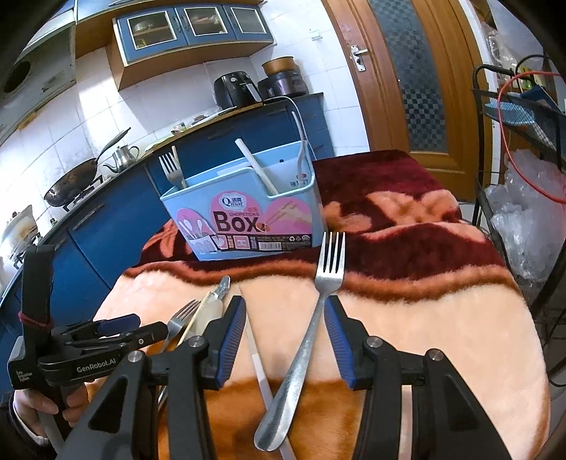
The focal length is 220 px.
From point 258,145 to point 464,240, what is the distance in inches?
40.24

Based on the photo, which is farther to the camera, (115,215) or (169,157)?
(115,215)

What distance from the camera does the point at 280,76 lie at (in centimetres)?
108.7

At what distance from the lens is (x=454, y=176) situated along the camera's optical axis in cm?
98.3

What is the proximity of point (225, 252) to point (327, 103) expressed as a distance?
1.478m

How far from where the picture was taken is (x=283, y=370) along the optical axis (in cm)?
13.7

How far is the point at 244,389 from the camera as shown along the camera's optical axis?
5.16 inches

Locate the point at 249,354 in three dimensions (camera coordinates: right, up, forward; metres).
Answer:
(-0.027, -0.086, 0.157)

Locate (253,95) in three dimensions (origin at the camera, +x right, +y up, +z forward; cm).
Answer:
(-17.4, 85.6, 100.9)

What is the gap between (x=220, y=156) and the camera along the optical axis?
2.846ft

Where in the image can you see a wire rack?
(512,117)

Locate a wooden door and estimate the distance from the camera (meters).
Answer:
[406, 78], 0.792 meters

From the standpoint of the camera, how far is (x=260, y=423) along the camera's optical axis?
0.350 feet

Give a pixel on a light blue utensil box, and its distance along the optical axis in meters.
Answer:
(247, 216), 0.227 meters

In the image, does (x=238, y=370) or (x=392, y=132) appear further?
(x=392, y=132)

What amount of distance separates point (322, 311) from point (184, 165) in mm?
816

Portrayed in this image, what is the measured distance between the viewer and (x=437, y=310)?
12.9cm

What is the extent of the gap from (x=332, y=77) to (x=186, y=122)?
100.5 centimetres

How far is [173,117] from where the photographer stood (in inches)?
41.48

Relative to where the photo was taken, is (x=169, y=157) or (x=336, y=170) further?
(x=336, y=170)

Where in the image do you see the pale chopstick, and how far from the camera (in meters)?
[260, 376], 0.134 meters
